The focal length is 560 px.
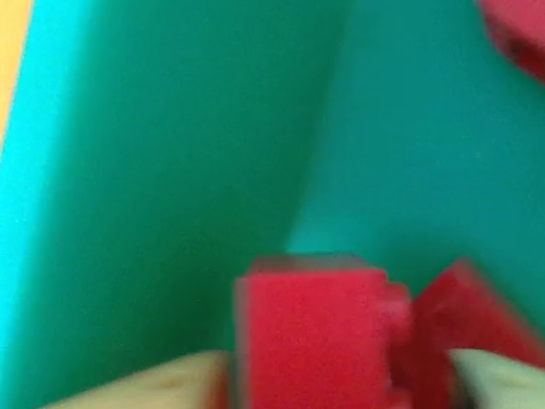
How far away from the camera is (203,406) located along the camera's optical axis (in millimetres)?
85

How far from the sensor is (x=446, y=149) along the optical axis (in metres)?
0.125

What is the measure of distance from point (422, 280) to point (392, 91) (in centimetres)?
4.6

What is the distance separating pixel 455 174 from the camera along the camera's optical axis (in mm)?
125

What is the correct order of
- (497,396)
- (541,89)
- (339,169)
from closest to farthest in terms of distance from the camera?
(497,396) → (541,89) → (339,169)

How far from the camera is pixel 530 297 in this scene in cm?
11.8

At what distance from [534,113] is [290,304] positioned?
7.4 centimetres

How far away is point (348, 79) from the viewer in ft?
0.444

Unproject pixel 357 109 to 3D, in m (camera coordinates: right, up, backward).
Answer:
(0.021, 0.023, -0.135)

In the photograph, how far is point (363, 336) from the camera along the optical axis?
0.254ft

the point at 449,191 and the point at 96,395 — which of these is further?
the point at 449,191

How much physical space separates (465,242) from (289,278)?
0.198ft

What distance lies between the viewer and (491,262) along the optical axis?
122 millimetres

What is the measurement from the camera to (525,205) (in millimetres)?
118

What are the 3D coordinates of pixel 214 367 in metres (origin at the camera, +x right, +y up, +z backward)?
(-0.009, -0.026, -0.091)

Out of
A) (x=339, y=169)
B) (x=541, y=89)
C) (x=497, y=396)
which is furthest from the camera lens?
(x=339, y=169)

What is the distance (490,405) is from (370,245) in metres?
0.064

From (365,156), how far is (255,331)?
6.6 cm

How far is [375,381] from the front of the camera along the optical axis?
77 mm

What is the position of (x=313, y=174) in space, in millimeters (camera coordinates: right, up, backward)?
(11, 8, -140)

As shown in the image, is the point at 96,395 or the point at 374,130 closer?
the point at 96,395
